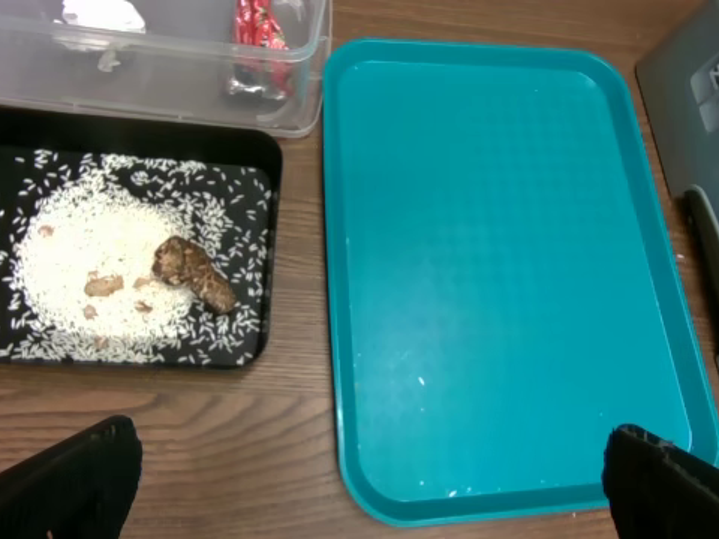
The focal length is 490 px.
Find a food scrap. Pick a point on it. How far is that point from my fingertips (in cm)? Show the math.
Where the fingertips would meet: at (370, 443), depth ≈ 9.5 cm
Food scrap: at (193, 273), depth ≈ 34.3 cm
Forward = object depth − fingertip depth = 34.3 − 9.5 = 24.8 cm
Right of the fingertips ≈ -12.7 cm
Down from the fingertips ≈ -3.2 cm
Total distance = √(forward² + right² + down²) = √(24.8² + (-12.7)² + (-3.2)²) = 28.0 cm
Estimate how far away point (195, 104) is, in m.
0.389
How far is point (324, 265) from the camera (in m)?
0.392
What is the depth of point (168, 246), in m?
0.347
